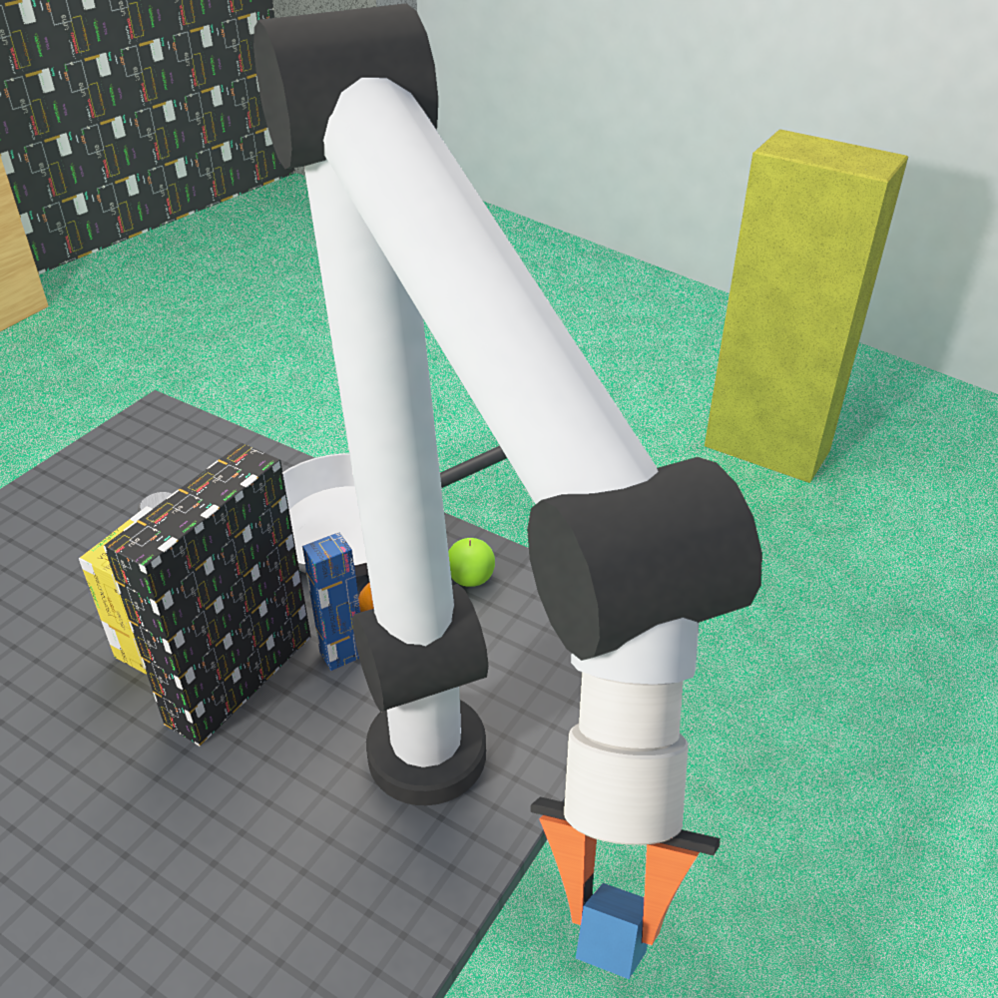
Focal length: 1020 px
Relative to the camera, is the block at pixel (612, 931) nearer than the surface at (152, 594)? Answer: yes
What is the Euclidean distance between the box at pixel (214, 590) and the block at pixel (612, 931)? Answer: approx. 604mm
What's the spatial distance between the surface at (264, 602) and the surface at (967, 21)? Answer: approx. 2374mm
